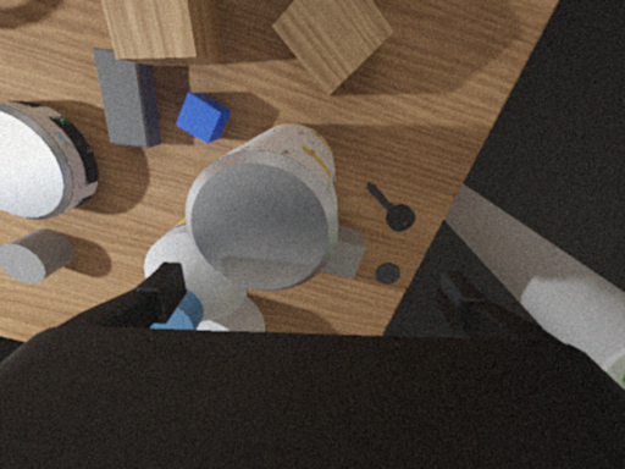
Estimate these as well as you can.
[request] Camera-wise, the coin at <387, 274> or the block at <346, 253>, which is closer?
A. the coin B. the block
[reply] B
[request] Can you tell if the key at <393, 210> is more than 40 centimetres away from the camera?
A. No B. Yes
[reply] A
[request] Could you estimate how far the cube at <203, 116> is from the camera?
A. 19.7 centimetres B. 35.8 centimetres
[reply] A
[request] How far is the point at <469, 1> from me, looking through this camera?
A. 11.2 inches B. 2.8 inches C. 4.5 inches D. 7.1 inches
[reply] D
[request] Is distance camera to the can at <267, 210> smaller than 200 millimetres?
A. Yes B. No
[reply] A
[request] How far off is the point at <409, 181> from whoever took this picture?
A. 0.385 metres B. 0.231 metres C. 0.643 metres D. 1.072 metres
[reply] B
